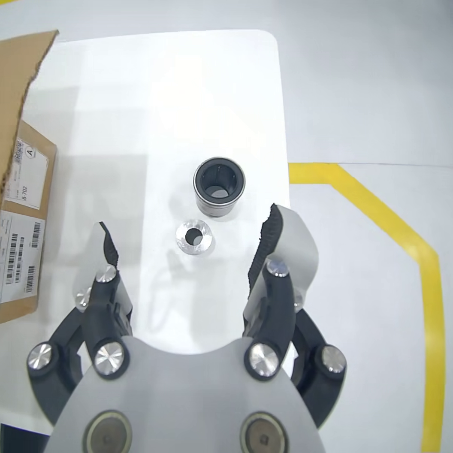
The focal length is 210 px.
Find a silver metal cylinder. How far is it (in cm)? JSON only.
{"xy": [218, 179], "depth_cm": 24.5}
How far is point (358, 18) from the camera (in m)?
1.01
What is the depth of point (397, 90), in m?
0.92
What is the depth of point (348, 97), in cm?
92.9
